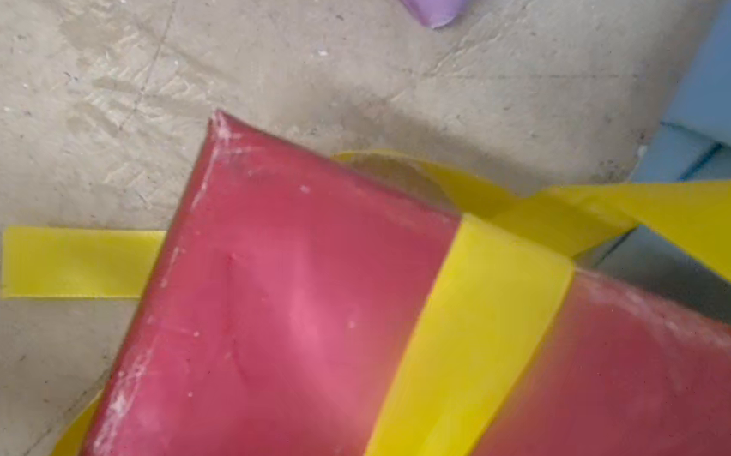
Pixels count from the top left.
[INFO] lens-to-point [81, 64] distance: 16.7 cm.
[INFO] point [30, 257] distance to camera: 15.1 cm.
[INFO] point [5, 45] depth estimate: 16.5 cm.
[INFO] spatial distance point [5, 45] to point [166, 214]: 6.8 cm.
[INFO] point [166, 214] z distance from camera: 16.0 cm.
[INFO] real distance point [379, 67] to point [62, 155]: 9.5 cm.
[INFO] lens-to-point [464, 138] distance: 17.8 cm.
